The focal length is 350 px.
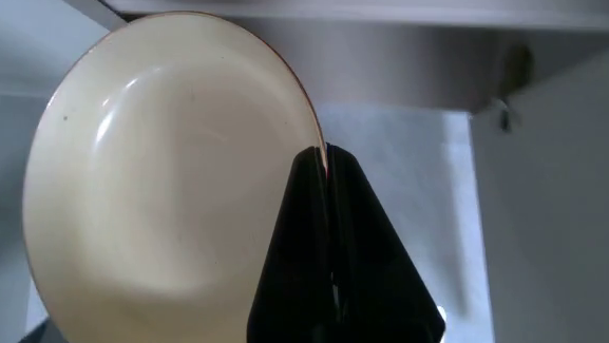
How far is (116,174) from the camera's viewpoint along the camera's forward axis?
177 mm

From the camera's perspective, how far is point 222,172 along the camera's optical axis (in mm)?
171

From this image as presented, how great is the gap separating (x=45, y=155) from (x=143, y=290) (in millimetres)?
80

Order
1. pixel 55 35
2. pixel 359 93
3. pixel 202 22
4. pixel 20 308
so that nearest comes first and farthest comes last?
pixel 202 22, pixel 55 35, pixel 359 93, pixel 20 308

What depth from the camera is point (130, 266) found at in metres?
0.166

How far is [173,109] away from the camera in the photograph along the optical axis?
174 mm

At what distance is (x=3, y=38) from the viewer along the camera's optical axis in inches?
12.84

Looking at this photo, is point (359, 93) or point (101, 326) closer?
point (101, 326)

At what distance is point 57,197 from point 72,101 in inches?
1.85

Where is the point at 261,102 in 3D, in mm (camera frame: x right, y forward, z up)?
(-20, 160, 32)

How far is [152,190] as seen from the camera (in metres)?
0.177

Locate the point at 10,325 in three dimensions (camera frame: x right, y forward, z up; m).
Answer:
(-0.629, 0.742, -0.330)

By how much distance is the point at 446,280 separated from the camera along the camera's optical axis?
0.662 metres

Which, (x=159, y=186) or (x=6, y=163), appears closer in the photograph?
(x=159, y=186)

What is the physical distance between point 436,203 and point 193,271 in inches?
22.28

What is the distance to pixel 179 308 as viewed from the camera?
0.523ft

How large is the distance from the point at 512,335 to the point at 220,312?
0.482 metres

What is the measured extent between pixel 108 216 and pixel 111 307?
0.143 feet

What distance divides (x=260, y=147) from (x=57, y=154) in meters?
0.100

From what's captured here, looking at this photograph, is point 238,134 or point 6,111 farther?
point 6,111

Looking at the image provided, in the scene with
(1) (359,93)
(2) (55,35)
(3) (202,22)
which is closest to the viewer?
(3) (202,22)

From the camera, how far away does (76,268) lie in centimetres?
15.9

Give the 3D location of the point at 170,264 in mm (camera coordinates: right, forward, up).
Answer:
(-65, 168, -45)
